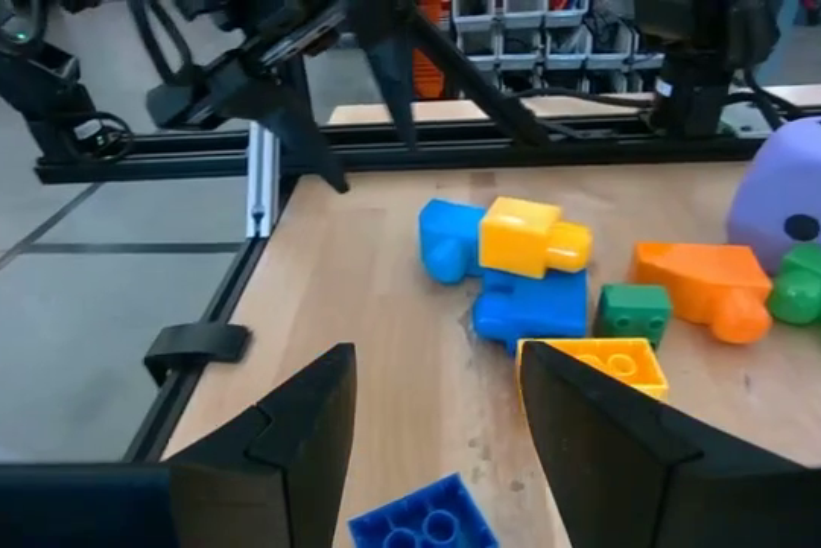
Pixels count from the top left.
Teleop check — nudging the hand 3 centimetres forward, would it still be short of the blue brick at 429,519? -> yep
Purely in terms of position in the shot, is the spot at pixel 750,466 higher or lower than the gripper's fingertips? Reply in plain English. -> The spot at pixel 750,466 is lower in the shot.
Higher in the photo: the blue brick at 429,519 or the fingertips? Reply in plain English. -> In the photo, the fingertips appear higher than the blue brick at 429,519.
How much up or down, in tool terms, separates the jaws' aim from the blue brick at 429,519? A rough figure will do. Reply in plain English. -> In tool coordinates, the vertical delta from the gripper's pointing axis to the blue brick at 429,519 is 10 centimetres down.
